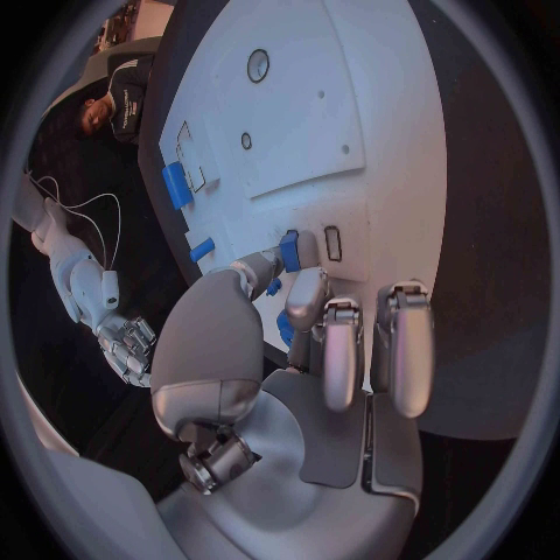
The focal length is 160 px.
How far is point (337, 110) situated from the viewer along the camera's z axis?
0.072 m

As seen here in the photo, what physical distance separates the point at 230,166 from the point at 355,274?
0.152 meters

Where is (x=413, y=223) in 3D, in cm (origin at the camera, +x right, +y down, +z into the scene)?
(8.7, -3.1, 8.2)

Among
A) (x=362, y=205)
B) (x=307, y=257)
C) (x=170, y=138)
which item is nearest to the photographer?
(x=362, y=205)

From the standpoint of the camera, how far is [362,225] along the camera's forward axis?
10.2cm

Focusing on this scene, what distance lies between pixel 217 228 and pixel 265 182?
112 mm

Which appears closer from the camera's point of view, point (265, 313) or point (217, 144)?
point (217, 144)

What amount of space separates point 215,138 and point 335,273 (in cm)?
17.2

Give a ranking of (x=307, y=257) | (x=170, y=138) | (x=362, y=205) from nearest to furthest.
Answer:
(x=362, y=205)
(x=307, y=257)
(x=170, y=138)

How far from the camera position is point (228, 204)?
0.592 ft

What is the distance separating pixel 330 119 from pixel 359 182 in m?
0.038

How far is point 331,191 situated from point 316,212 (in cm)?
1.7

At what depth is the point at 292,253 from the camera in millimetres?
127

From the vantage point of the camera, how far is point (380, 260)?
109mm

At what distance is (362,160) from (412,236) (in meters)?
0.053

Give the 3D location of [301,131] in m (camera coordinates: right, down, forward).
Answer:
(0.013, -0.082, 0.090)

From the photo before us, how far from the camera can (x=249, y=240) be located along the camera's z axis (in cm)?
18.7

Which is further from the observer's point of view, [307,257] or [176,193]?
[176,193]

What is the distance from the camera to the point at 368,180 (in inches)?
3.47

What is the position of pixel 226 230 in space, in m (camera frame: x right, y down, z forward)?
(-0.077, -0.055, 0.206)

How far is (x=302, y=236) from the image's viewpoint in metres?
0.127

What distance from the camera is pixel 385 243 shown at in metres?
0.101

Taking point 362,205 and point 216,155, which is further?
point 216,155
